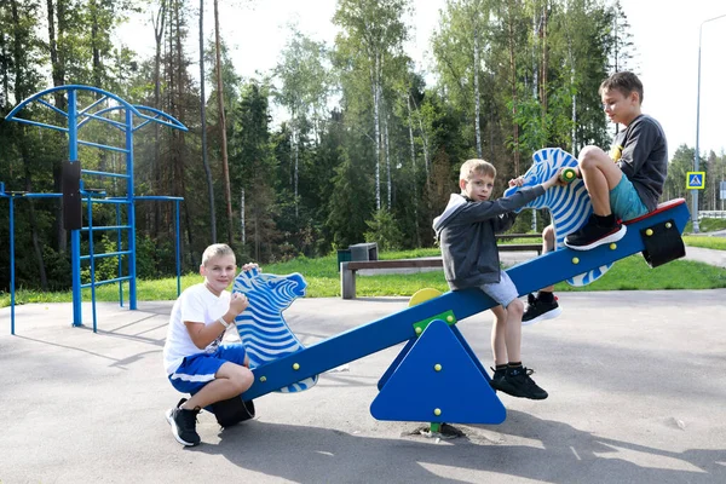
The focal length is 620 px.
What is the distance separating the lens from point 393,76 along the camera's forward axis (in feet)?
94.3

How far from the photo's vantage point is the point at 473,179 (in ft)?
10.7

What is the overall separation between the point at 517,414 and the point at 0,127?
23743 millimetres

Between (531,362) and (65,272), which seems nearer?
(531,362)

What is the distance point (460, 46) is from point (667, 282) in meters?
22.8

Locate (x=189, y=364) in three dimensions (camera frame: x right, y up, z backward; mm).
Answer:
(-883, -624, -3178)

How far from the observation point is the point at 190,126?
1080 inches

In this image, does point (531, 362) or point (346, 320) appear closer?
point (531, 362)

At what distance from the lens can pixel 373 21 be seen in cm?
2686

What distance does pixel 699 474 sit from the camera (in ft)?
8.48

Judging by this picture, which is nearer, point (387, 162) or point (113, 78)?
point (113, 78)

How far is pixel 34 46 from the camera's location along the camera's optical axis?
73.6 ft

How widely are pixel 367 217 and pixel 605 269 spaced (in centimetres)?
3061

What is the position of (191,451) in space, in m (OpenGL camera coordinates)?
(-0.83, -1.02, -3.04)

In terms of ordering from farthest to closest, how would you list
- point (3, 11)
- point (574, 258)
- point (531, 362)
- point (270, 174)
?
1. point (270, 174)
2. point (3, 11)
3. point (531, 362)
4. point (574, 258)

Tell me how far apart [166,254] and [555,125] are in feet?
54.4

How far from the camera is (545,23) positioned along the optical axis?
2630 cm

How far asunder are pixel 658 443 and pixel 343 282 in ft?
18.8

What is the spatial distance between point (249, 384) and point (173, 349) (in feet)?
1.41

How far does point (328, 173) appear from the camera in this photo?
38.1 m

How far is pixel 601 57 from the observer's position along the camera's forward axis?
34.3m

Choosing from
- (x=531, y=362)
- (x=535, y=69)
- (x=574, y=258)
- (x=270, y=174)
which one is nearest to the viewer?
(x=574, y=258)

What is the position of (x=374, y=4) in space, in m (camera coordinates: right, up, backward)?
(0.49, 10.14, -26.66)
